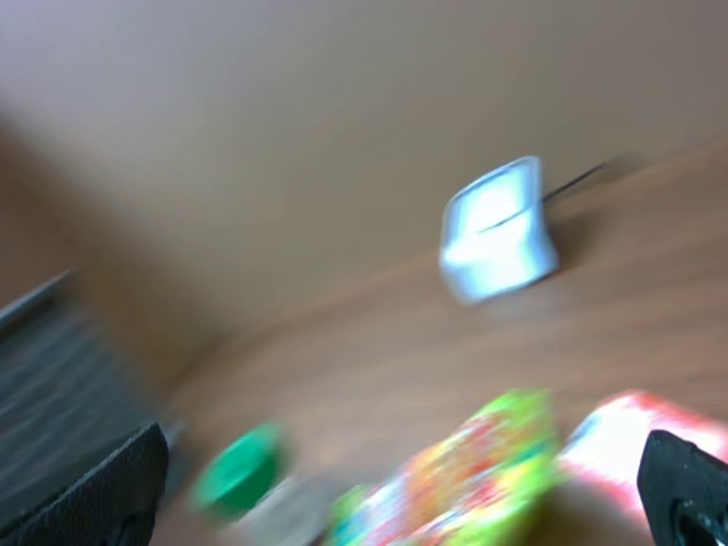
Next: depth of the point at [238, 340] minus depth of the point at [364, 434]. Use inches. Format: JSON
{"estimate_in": 21.0}

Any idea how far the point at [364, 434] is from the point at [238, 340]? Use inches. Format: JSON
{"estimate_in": 23.1}

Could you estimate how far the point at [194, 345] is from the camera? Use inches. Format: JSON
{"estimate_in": 44.4}

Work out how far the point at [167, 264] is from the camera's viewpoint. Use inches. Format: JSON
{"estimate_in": 42.4}

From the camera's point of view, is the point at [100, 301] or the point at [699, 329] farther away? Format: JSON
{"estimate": "point at [100, 301]"}

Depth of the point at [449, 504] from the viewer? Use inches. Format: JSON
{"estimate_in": 10.8}

